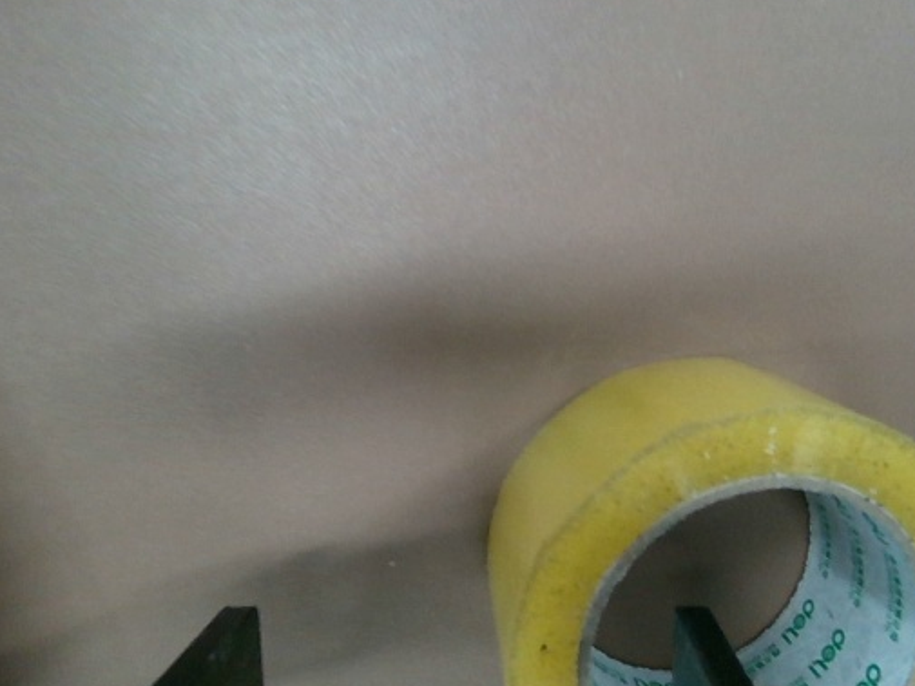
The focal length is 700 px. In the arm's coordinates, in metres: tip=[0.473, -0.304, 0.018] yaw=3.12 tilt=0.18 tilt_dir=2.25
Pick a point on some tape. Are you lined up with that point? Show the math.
Tape: at (883, 630)
Going straight down, the gripper lands at: (465, 588)
Error right in the image ≈ 0.094 m
Error up in the image ≈ -0.002 m
Image right, in the arm's axes = (cos(yaw), sin(yaw)) = (cos(3.12), sin(3.12)) = (-1.000, 0.022)
Image up, in the arm's axes = (-sin(yaw), cos(yaw)) = (-0.022, -1.000)
Move = error right × image right + error up × image up = 0.094 × (-1.000, 0.022) + (-0.002) × (-0.022, -1.000) = (-0.094, 0.004) m
Goal = tip + move = (0.473, -0.304) + (-0.094, 0.004) = (0.379, -0.300) m
Length of the move = √((-0.094)² + 0.004²) = 0.094 m
Lined up (within 0.02 m)? 0.094 ≥ 0.02, so no
